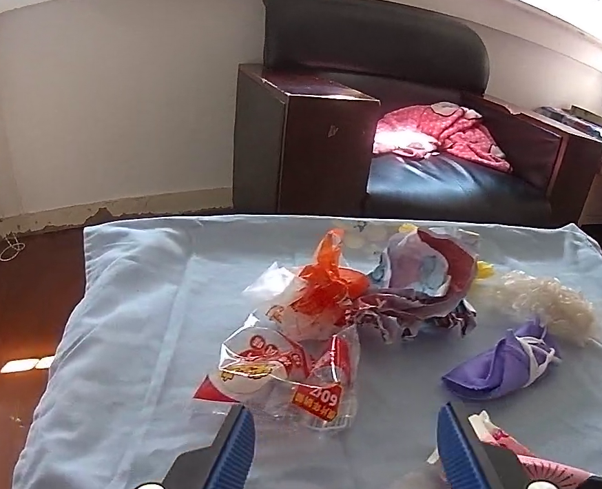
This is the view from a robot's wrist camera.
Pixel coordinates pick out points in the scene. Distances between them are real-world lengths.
Between the point at (193, 446) and the point at (406, 235), the distance is eighteen centimetres.
Between the point at (140, 310) and the point at (293, 452), the distance is fifteen centimetres.
Between the point at (310, 487) and the point at (399, 170), the distance is eighty-nine centimetres.
Ranking the point at (310, 487) and the point at (102, 45) by depth, the farther comes out as the point at (102, 45).
